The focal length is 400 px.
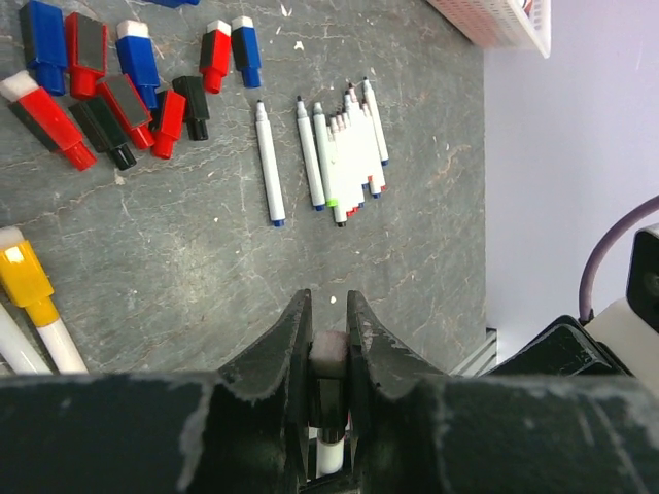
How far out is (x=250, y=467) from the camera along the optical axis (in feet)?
0.158

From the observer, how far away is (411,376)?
0.074 m

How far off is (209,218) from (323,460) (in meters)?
0.155

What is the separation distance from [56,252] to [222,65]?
0.134 m

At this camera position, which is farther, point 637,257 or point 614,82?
point 614,82

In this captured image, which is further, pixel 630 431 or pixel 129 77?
pixel 129 77

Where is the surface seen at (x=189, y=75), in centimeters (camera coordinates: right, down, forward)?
(-7.8, -9.1, 21.3)

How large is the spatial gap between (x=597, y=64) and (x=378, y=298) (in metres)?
0.561

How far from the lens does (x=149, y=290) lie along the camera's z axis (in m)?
0.210

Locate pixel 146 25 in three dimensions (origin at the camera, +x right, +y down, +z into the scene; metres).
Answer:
(-0.098, -0.115, 0.206)

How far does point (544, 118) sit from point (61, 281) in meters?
0.738

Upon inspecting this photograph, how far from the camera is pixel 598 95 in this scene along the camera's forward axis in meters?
0.639

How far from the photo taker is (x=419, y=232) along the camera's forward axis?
1.591 ft

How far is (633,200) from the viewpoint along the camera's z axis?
0.626 meters

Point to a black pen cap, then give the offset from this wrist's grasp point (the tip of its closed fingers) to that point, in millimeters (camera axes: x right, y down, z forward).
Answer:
(330, 355), offset (1, 10, -42)

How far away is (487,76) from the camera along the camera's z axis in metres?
0.718

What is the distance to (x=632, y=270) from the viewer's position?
14.7cm

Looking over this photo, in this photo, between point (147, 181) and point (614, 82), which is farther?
point (614, 82)
